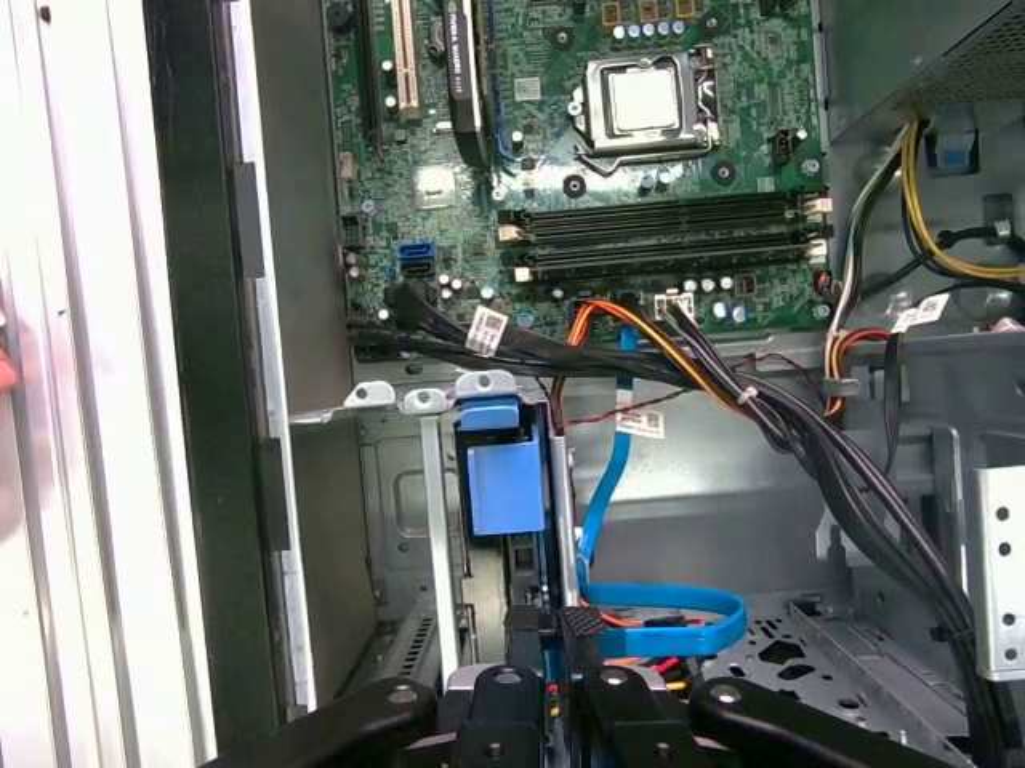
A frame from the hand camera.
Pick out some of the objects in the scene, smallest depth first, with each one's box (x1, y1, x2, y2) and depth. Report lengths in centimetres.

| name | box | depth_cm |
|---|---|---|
| blue flat cable | [578, 328, 746, 658] | 16.8 |
| silver metal bracket | [972, 466, 1025, 682] | 17.7 |
| blue plastic latch | [458, 397, 546, 536] | 18.6 |
| silver metal bracket | [788, 603, 972, 768] | 24.9 |
| black cable bundle | [882, 333, 905, 477] | 25.4 |
| yellow cable | [589, 301, 743, 414] | 27.4 |
| yellow cable | [902, 123, 1025, 280] | 29.3 |
| black memory slot | [506, 230, 820, 282] | 30.2 |
| black memory slot | [354, 0, 383, 157] | 31.1 |
| black memory slot | [509, 194, 802, 246] | 31.4 |
| green motherboard | [325, 0, 830, 336] | 32.1 |

